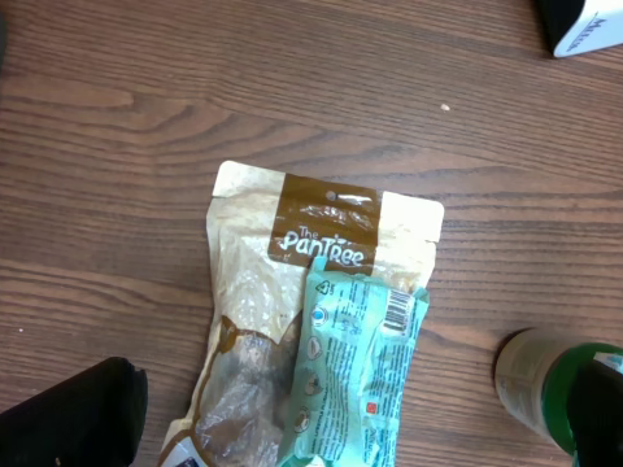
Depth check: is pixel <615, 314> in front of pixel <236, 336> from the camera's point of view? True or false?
False
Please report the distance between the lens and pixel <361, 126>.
300 mm
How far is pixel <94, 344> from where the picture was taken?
282 mm
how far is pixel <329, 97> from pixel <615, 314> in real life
266 mm
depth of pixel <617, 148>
305 mm
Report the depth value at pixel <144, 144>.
293 mm
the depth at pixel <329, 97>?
300 mm
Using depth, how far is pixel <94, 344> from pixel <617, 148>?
400 mm
